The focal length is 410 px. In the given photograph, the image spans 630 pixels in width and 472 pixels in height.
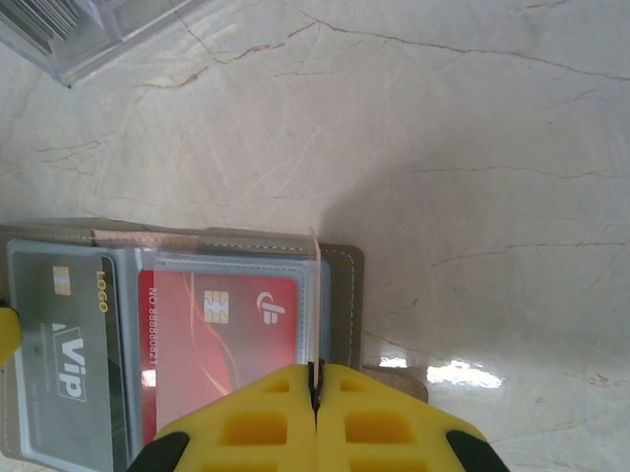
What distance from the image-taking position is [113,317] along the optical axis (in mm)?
147

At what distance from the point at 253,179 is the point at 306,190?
0.02m

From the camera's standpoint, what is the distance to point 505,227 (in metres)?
0.12

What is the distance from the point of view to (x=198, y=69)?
5.34 inches

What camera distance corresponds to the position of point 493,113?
114 mm

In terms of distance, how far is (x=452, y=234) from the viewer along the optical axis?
0.12 m

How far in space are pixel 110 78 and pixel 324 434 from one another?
0.470 ft

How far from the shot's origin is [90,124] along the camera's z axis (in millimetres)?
150

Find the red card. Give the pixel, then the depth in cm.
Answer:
[222, 338], 13.4 cm

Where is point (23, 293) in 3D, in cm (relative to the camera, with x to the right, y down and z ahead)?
(-11.9, 2.3, 16.1)

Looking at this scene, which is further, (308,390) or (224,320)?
(224,320)

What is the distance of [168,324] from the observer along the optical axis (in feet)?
0.46

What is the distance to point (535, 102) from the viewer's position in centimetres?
11.1

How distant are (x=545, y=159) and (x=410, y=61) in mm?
47

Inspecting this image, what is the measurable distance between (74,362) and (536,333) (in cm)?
16.5

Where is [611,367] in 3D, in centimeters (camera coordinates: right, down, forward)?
(8.4, 3.7, 11.5)

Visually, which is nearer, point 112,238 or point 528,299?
point 528,299

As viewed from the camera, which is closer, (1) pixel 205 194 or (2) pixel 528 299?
(2) pixel 528 299
